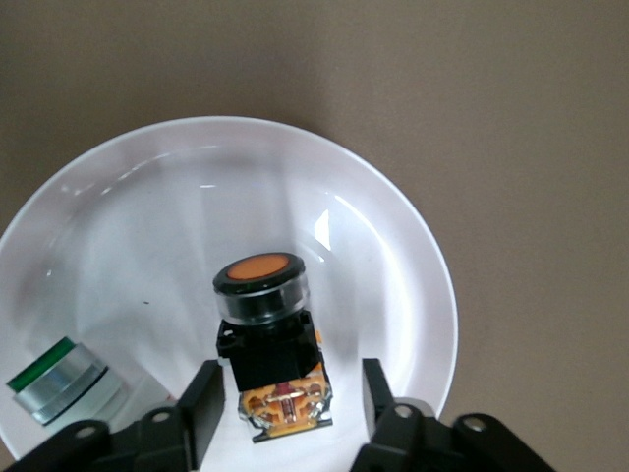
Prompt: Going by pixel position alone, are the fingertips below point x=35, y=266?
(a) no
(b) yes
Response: (b)

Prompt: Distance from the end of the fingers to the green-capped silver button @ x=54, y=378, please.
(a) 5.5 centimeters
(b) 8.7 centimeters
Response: (b)

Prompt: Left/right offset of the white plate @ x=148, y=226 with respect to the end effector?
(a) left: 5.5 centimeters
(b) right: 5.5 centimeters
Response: (a)

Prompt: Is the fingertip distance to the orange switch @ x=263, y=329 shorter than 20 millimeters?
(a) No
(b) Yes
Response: (a)

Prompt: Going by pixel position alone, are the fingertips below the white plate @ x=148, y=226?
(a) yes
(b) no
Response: (a)

